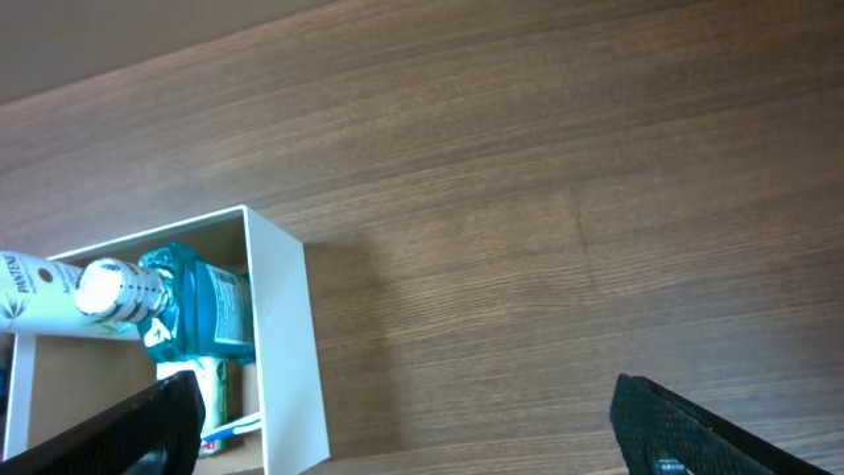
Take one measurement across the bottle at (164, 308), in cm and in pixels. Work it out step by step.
Physical size ≈ 7.1 cm
Endpoints: (164, 362), (166, 246)
Size in pixels = √((166 − 164)² + (362 − 246)²) = 116 px
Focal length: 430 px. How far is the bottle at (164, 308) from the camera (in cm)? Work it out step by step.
Depth = focal length × physical size ÷ size in pixels = 430 × 7.1 ÷ 116 = 26.3 cm
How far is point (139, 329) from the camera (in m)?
0.250
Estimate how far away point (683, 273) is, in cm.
34.2
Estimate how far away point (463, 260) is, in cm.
37.4
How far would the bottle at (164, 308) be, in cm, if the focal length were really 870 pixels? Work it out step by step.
Depth = focal length × physical size ÷ size in pixels = 870 × 7.1 ÷ 116 = 53.2 cm
